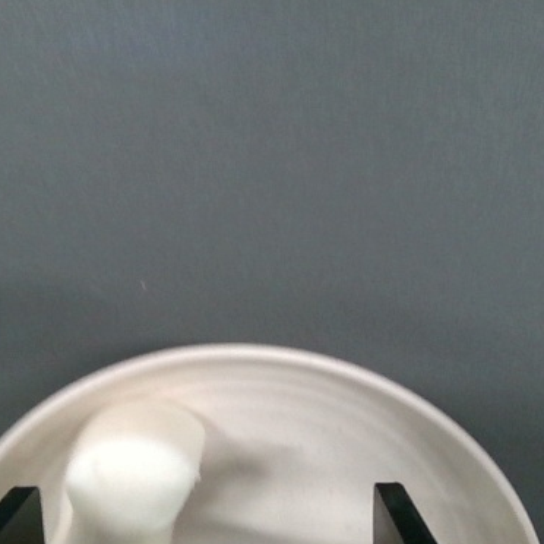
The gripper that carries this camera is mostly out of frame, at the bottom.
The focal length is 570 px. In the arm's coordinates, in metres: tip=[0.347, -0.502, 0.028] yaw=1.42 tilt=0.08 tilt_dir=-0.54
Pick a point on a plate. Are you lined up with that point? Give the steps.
Plate: at (359, 449)
Where the gripper would land: (218, 474)
Gap right in the picture ~ 0.048 m
Gap up in the picture ~ 0.009 m
Picture right, in the arm's axes = (cos(yaw), sin(yaw)) = (cos(1.42), sin(1.42)) = (0.150, 0.989)
Picture up, in the arm's axes = (-sin(yaw), cos(yaw)) = (-0.989, 0.150)
Move = gap right * picture right + gap up * picture up = 0.048 * (0.150, 0.989) + 0.009 * (-0.989, 0.150) = (-0.002, 0.049) m
Target = tip + move = (0.347, -0.502) + (-0.002, 0.049) = (0.345, -0.453) m
Distance to move = sqrt((-0.002)**2 + 0.049**2) = 0.049 m
Lined up (within 0.02 m)? 0.049 >= 0.02, so no
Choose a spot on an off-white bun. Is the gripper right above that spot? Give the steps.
Off-white bun: at (125, 515)
Where the gripper would land: (218, 474)
Gap right in the picture ~ -0.024 m
Gap up in the picture ~ 0.003 m
Picture right, in the arm's axes = (cos(yaw), sin(yaw)) = (cos(1.42), sin(1.42)) = (0.150, 0.989)
Picture up, in the arm's axes = (-sin(yaw), cos(yaw)) = (-0.989, 0.150)
Move = gap right * picture right + gap up * picture up = -0.024 * (0.150, 0.989) + 0.003 * (-0.989, 0.150) = (-0.007, -0.023) m
Target = tip + move = (0.347, -0.502) + (-0.007, -0.023) = (0.340, -0.525) m
Distance to move = sqrt((-0.007)**2 + (-0.023)**2) = 0.024 m
Lined up (within 0.02 m)? 0.024 >= 0.02, so no
